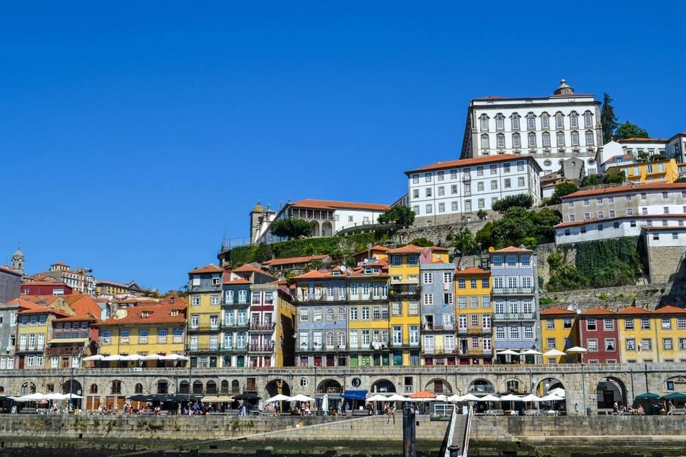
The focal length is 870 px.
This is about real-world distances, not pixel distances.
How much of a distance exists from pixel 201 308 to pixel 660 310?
1491 inches

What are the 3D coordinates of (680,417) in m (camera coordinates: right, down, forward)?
(20.90, 11.73, 53.66)

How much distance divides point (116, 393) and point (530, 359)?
3314 cm

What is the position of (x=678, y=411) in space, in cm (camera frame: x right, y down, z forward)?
(2225, 1214, 5738)

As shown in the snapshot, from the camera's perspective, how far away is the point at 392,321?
7006cm

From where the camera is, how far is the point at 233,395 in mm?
65938

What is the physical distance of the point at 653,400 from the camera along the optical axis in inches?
2421

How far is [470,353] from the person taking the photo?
225 ft

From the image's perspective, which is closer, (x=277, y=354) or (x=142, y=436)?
(x=142, y=436)

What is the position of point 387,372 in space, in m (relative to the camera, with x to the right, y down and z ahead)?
(3.33, 10.86, 65.25)

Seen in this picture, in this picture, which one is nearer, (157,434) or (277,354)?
(157,434)

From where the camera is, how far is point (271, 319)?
236ft

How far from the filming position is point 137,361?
243 feet

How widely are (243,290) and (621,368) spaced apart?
3092cm

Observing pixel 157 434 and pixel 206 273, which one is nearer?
pixel 157 434

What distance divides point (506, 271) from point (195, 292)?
2644 cm

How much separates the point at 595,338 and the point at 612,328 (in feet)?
5.20

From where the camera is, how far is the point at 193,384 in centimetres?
6881

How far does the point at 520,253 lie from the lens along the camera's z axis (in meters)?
71.9

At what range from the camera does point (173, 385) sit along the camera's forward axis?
68.9 m

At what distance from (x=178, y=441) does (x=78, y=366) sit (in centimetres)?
2156
